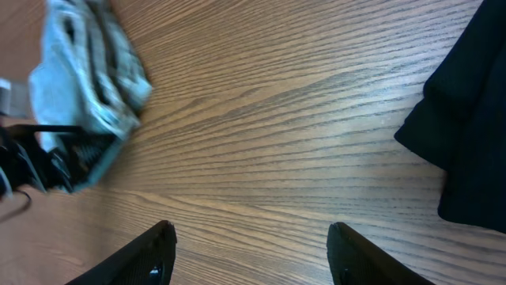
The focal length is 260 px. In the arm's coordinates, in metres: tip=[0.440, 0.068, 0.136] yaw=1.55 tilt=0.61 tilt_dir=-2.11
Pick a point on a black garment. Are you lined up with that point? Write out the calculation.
Black garment: pixel (452, 131)
Where the gripper would land if it went straight down: (339, 163)
Gap right in the picture ≈ 0.071 m
Gap up in the picture ≈ 0.031 m
Picture right, in the arm's axes = (cos(yaw), sin(yaw)) = (cos(1.55), sin(1.55)) = (0.021, 1.000)
Picture up, in the arm's axes = (-sin(yaw), cos(yaw)) = (-1.000, 0.021)
Move = gap right * picture right + gap up * picture up = 0.071 * (0.021, 1.000) + 0.031 * (-1.000, 0.021) = (-0.030, 0.072) m
Target = tip + move = (0.440, 0.068) + (-0.030, 0.072) = (0.410, 0.140) m
Distance to move = sqrt((-0.030)^2 + 0.072^2) = 0.078 m
Lined up (within 0.02 m)? 0.078 >= 0.02, so no
